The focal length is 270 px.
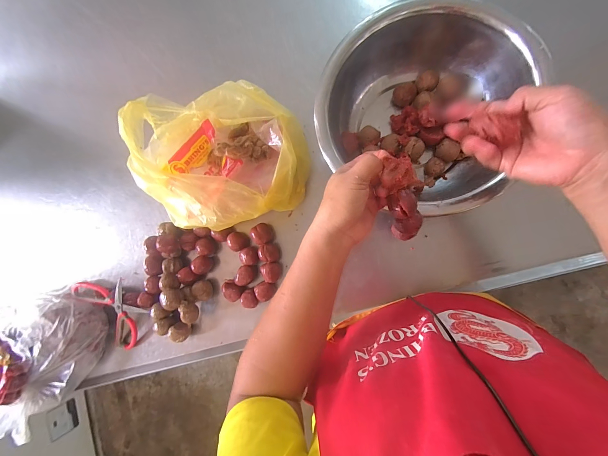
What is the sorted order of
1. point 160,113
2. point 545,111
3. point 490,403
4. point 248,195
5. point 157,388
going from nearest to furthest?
point 490,403
point 545,111
point 248,195
point 160,113
point 157,388

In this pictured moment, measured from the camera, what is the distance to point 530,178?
26.8 centimetres

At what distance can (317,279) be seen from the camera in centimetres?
29.9

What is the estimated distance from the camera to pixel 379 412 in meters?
0.197

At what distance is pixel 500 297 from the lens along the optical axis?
1121 millimetres

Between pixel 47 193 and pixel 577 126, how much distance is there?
0.864 meters

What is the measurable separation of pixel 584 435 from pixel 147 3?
874mm

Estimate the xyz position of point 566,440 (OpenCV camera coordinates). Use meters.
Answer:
(0.148, 0.120, 0.152)

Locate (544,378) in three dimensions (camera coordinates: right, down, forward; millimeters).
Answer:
(162, 102, 182)

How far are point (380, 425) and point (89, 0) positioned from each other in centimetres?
91.2

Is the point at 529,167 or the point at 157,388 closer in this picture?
the point at 529,167

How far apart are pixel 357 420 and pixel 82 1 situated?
91.5 cm

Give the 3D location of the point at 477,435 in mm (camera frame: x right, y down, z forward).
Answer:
(91, 109, 141)

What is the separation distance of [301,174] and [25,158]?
0.629 metres

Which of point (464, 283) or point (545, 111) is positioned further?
point (464, 283)

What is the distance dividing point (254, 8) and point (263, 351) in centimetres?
62.2

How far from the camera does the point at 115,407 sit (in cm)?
136.5

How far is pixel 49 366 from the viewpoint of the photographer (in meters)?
0.474

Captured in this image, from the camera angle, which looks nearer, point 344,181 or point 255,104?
point 344,181

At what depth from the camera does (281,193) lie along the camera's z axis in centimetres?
40.4

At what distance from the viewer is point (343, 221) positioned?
28.7 centimetres

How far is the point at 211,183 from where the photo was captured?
1.287ft

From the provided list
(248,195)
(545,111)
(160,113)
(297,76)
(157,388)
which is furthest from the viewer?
(157,388)
